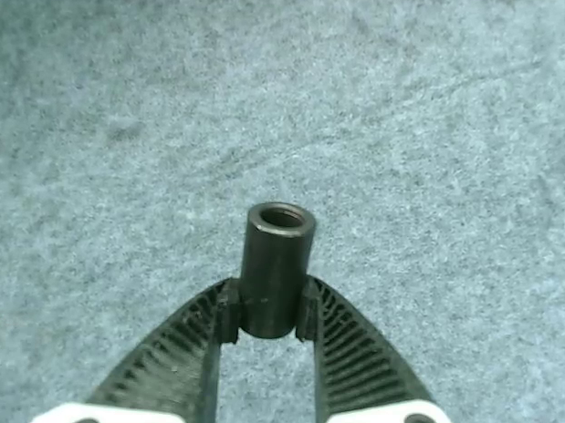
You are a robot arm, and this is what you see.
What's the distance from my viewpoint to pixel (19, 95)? About 205 mm.
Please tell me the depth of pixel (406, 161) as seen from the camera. About 189 mm.
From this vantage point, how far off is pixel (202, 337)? Depth: 96 mm.
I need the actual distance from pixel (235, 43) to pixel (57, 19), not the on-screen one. The distance is about 93 mm.
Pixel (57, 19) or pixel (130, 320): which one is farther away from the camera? My answer is pixel (57, 19).
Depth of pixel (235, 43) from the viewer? It's about 204 mm away.
